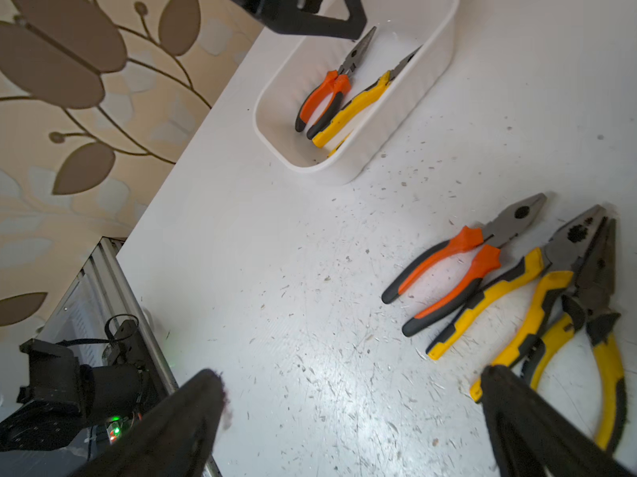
Input: In your own frame, how far and which ways do you need to move to touch the yellow-and-black plier at (331, 128)?
Output: Left by 2.2 cm, up by 4.8 cm, forward by 29.5 cm.
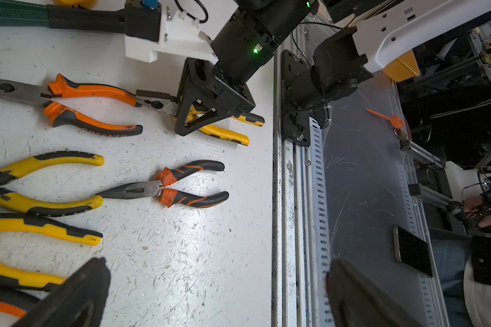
Input: In your own frame, how far and which ways do you need to move to touch the pliers at (16, 91)?
Output: Left by 19.2 cm, up by 2.8 cm, forward by 15.1 cm.
